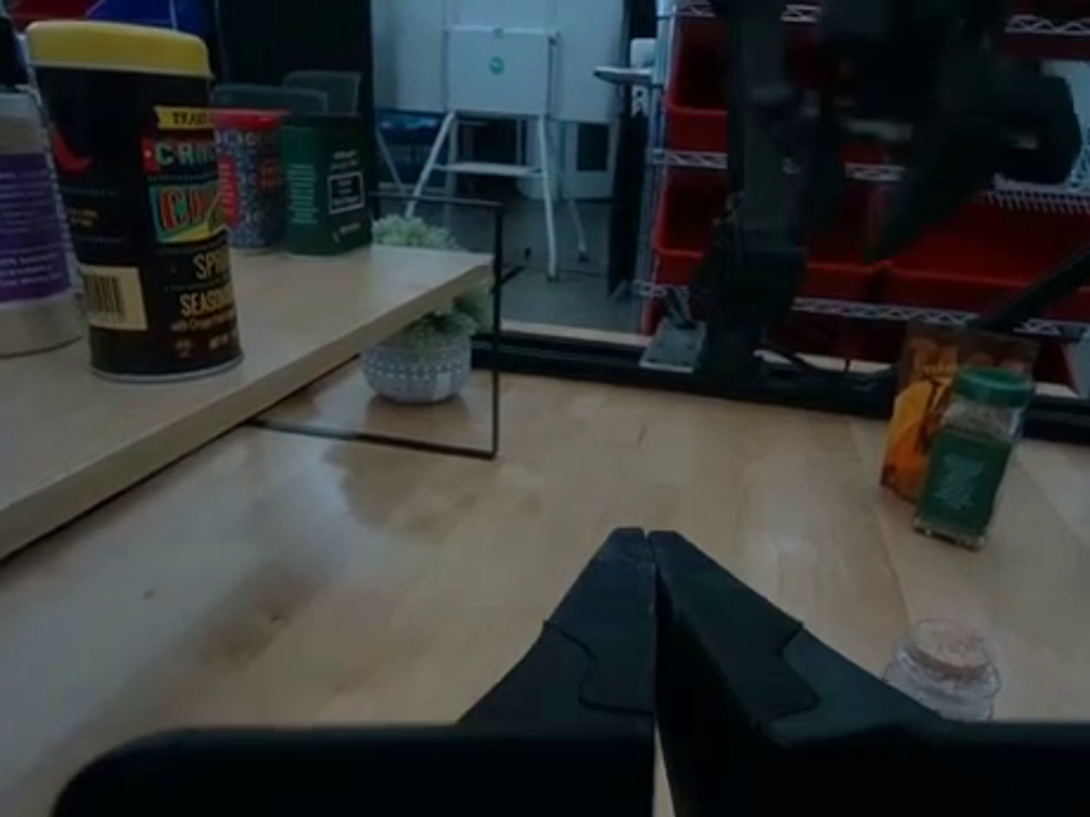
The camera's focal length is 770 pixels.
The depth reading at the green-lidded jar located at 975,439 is 18 in.
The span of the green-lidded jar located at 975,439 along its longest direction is 4 in.
